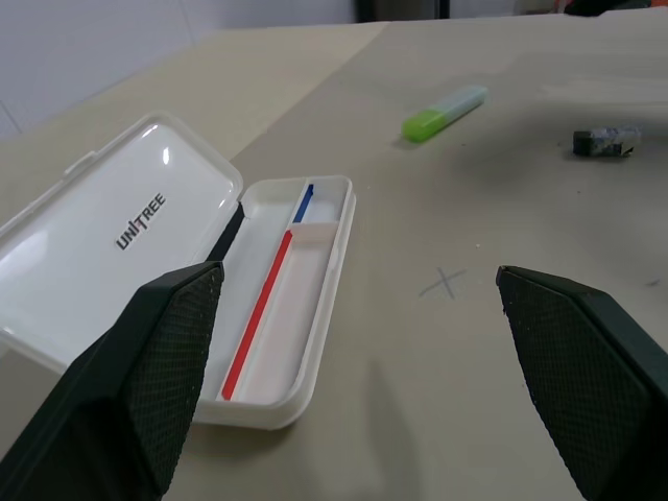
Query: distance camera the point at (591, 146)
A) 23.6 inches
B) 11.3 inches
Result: B) 11.3 inches
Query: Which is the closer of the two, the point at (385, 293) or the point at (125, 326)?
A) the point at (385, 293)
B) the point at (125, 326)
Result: B) the point at (125, 326)
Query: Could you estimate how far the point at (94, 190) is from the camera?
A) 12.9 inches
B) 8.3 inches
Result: B) 8.3 inches
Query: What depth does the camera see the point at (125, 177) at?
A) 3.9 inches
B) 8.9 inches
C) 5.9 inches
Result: B) 8.9 inches
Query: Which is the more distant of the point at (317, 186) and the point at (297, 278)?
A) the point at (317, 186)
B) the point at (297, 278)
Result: A) the point at (317, 186)
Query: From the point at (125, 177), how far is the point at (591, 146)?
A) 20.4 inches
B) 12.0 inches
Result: B) 12.0 inches
